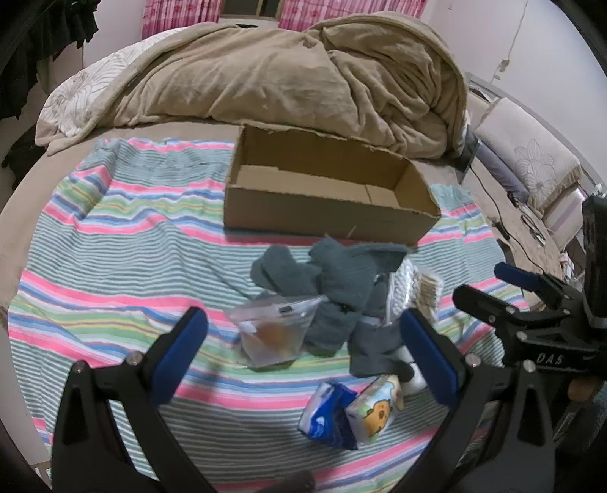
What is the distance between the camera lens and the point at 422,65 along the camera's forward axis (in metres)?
0.373

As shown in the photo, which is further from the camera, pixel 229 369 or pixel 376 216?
pixel 376 216

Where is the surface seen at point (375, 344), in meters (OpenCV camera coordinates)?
(0.071, 0.096, 0.203)

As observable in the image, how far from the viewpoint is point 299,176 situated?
1.055 ft

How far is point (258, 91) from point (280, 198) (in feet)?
1.117

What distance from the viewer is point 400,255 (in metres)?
0.196

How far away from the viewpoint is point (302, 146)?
0.294 metres

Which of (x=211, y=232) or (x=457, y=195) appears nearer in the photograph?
(x=211, y=232)

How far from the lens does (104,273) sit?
0.574ft

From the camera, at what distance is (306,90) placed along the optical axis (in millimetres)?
419

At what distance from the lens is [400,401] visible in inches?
7.11

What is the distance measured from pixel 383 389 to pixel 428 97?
2.160 ft

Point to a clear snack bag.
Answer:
(271,334)

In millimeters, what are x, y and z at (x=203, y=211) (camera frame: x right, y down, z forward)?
(-114, -39, 252)

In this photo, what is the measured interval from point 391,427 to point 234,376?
6.74 inches

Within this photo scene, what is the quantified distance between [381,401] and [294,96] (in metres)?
0.531

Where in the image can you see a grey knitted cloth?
(342, 277)

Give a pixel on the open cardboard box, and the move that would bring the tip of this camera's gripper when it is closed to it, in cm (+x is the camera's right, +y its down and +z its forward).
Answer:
[323,212], offset (2.2, -6.7, 10.2)

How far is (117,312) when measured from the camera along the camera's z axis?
140 millimetres

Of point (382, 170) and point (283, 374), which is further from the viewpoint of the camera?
point (382, 170)
